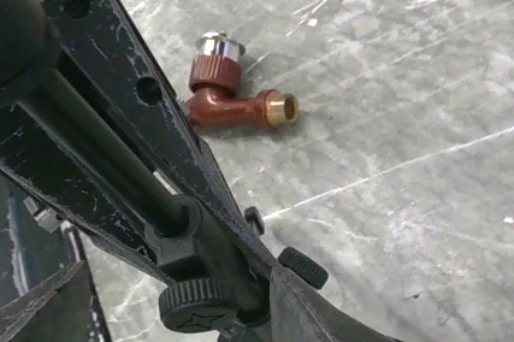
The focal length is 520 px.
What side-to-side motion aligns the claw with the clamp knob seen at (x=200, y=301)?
Right: 0.7cm
